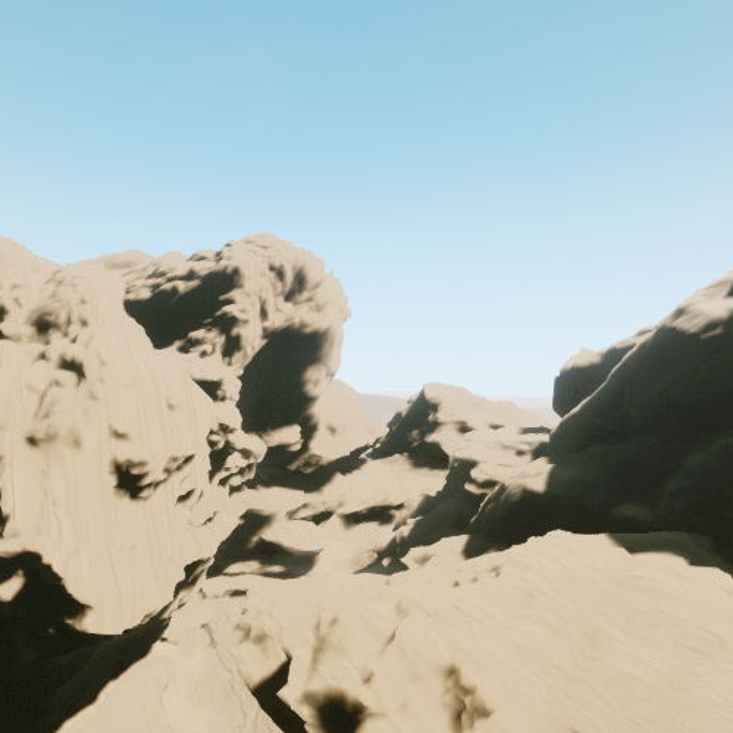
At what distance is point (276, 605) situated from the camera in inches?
1340

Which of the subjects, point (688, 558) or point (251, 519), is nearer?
point (688, 558)

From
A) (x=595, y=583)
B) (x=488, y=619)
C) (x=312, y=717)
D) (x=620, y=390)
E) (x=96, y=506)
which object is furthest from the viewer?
(x=620, y=390)

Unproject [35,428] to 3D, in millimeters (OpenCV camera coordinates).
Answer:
(-26787, 5015, 36532)

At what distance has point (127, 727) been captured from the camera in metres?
38.4

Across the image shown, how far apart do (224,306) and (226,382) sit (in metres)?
10.3

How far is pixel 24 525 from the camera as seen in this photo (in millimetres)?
31005

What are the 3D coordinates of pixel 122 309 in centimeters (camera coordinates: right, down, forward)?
(-3014, -697, 5695)

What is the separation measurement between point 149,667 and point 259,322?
42036mm

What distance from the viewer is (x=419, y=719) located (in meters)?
21.7

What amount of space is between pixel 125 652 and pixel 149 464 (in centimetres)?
2319

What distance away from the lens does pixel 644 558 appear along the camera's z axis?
103ft

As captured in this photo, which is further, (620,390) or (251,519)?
(251,519)

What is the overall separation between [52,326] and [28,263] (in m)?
18.8

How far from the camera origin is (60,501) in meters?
33.5

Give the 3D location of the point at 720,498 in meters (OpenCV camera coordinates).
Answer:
(26.27, 9.94, 35.83)

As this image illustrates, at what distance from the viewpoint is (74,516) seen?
33832 mm

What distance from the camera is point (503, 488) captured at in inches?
1961

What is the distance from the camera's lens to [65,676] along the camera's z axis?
1315 inches

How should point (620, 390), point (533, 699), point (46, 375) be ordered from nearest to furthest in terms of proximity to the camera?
point (533, 699) < point (46, 375) < point (620, 390)

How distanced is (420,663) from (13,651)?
87.1ft

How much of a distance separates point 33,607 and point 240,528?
122 ft
